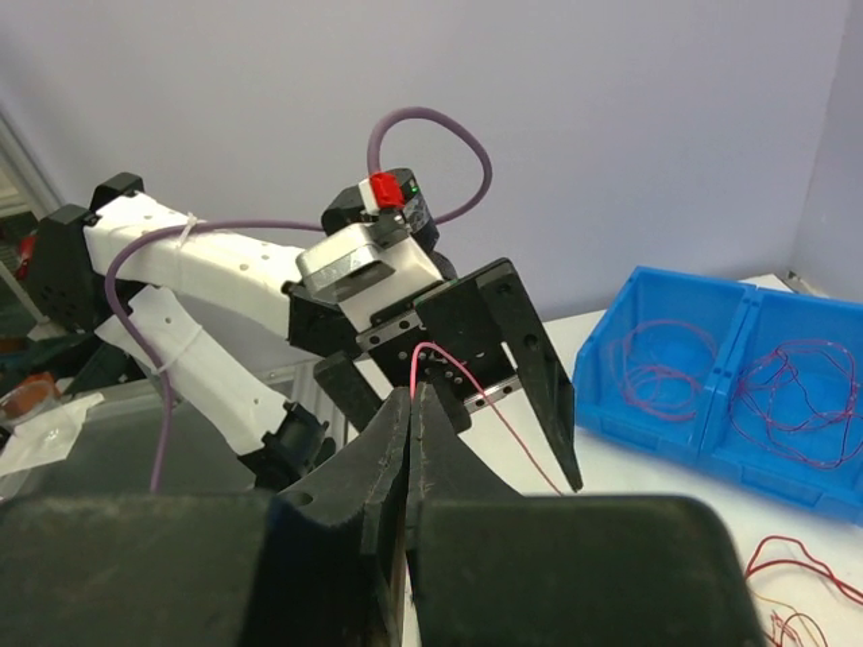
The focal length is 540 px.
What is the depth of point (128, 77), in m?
0.602
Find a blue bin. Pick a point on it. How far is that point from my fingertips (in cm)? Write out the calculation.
Where the fingertips would meet: at (415, 396), depth ≈ 14.9 cm
Blue bin: at (711, 306), depth ≈ 70.2 cm
Ahead = object depth - fingertip depth = 70.2 - 14.9 = 55.3 cm
Right of the fingertips ≈ 37.2 cm
Down from the fingertips ≈ -4.7 cm
Distance = √(ahead² + right² + down²) = √(55.3² + 37.2² + (-4.7)²) = 66.8 cm
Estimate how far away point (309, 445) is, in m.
0.592
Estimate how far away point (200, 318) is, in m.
0.834
